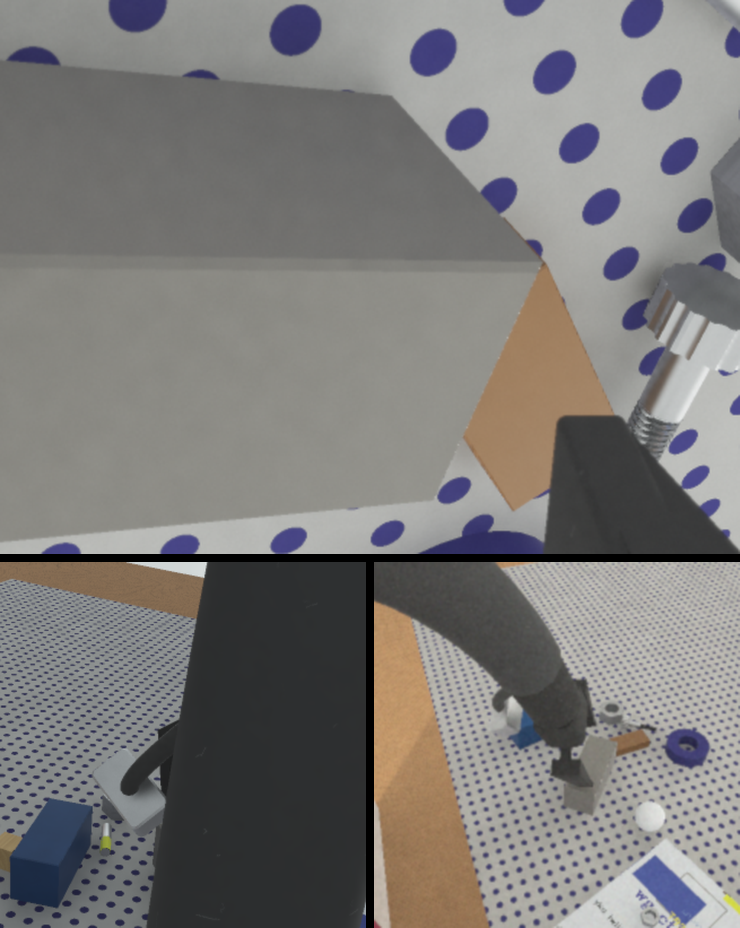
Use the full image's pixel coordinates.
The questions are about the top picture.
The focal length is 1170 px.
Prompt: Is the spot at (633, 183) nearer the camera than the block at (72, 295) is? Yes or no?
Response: no

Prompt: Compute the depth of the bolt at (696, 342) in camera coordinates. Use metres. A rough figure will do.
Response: 0.23 metres

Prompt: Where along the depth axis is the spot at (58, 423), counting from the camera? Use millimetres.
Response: 135 millimetres

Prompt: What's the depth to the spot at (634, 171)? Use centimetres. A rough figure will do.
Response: 22 centimetres

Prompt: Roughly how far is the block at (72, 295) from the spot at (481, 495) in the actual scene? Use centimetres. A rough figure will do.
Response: 16 centimetres

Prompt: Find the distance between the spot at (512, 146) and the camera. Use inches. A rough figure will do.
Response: 8 inches

